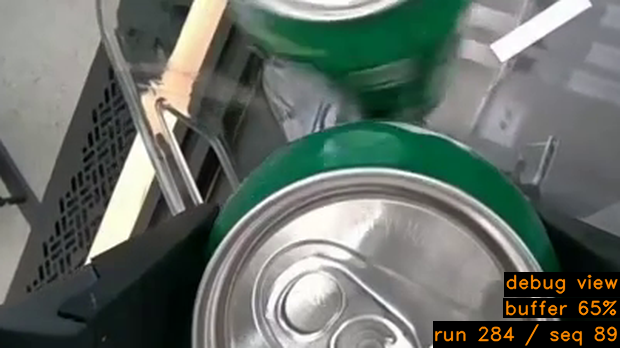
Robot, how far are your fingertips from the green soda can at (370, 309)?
0.035 m
